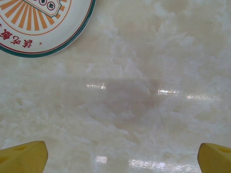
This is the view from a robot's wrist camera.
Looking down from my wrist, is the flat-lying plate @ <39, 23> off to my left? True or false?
True.
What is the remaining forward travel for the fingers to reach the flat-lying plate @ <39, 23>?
185 millimeters.
